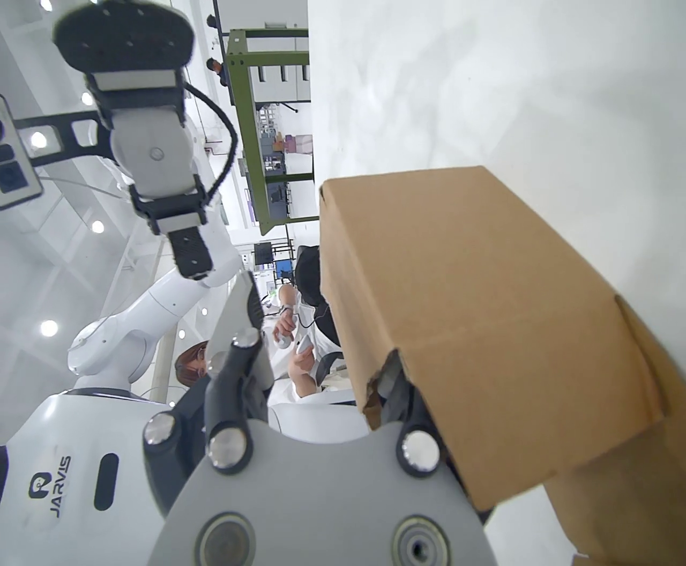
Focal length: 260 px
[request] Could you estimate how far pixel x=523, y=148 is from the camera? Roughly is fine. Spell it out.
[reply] Ninety-seven millimetres.
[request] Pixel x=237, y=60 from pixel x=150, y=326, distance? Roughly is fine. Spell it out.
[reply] Seven hundred eight millimetres.
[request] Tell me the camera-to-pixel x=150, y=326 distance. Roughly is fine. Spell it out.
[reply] Four hundred ninety-seven millimetres.
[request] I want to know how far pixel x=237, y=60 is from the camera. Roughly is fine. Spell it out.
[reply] Six hundred sixty-four millimetres.
